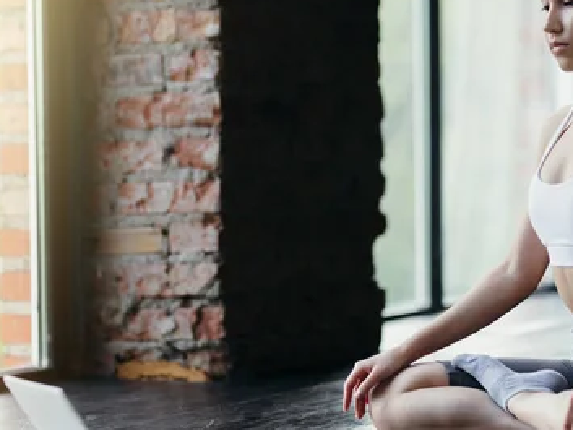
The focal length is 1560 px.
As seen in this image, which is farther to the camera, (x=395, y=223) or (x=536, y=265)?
(x=395, y=223)

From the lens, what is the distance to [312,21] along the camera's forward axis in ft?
13.1

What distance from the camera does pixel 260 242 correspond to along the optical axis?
12.7 ft

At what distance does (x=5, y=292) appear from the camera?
3.71m

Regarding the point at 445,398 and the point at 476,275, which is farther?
the point at 476,275

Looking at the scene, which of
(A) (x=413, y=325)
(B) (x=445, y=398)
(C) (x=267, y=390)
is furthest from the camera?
(A) (x=413, y=325)

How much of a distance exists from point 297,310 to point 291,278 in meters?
0.09

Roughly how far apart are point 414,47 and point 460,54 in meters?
0.32

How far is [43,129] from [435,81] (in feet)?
6.46

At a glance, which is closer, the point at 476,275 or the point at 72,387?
the point at 72,387

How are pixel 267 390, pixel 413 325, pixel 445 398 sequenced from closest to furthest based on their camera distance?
pixel 445 398
pixel 267 390
pixel 413 325

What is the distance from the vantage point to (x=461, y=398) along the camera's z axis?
2.63 meters

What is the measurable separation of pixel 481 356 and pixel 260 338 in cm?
121

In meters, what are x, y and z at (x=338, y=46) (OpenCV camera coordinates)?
(0.14, -0.44, 4.08)

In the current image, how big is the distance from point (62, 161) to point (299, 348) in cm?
76

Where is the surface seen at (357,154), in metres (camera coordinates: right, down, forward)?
(0.19, -0.16, 4.13)

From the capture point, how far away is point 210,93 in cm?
373

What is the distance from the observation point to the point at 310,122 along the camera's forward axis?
400 cm

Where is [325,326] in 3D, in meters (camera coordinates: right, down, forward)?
(0.10, 0.29, 4.03)

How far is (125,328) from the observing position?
12.7 feet

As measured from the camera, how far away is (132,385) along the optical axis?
3728 mm

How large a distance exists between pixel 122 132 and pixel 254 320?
56 cm

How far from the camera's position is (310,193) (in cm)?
400
